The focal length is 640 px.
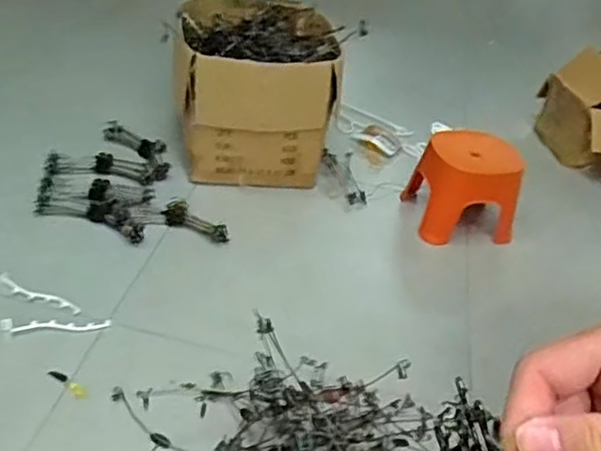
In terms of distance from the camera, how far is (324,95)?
5.440 ft

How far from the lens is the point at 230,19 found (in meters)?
1.850

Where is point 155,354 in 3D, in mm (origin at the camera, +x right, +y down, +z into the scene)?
(-284, 252, 1256)

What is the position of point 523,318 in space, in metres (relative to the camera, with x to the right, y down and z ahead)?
(0.543, 0.227, 1.556)

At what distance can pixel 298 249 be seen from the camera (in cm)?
155.8

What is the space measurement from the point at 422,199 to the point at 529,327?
464mm

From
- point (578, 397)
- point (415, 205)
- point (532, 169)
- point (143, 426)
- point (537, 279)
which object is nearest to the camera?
point (578, 397)

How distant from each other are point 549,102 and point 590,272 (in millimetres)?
804

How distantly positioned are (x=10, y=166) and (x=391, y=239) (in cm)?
111.1

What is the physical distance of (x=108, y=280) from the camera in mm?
1426

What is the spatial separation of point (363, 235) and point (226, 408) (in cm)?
61.0

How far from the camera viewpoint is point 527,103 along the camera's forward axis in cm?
238.8

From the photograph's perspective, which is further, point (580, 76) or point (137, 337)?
point (580, 76)

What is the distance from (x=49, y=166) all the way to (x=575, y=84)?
5.214ft

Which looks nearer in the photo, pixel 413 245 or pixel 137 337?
pixel 137 337

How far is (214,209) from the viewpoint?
1.625 metres

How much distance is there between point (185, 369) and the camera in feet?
4.092

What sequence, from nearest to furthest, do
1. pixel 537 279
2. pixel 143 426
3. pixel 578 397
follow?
pixel 578 397 → pixel 143 426 → pixel 537 279

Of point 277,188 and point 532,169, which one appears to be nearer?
point 277,188

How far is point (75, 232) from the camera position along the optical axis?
4.987ft

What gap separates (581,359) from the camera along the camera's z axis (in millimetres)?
258

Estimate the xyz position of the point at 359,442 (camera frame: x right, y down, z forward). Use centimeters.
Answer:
(9.5, 35.0, 102.6)

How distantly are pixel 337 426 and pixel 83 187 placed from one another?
0.950m
